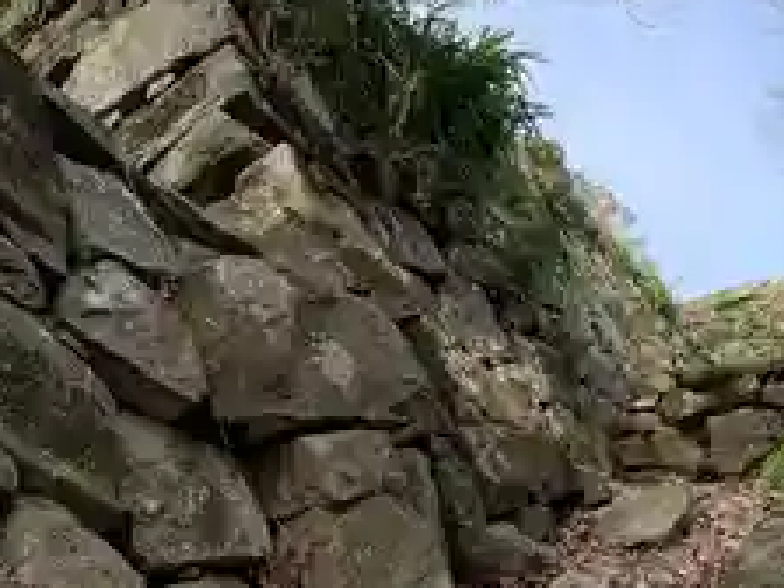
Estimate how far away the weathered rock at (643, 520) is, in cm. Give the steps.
Endpoints: (595, 523), (692, 509)
Actual size: about 32.0 cm
Apparent size = sqrt((692 - 595)^2 + (523 - 509)^2) = 98 px
Focal length: about 1740 px
Distance from the camera = focal length * actual size / apparent size = 1740 * 32.0 / 98 = 568.2 cm
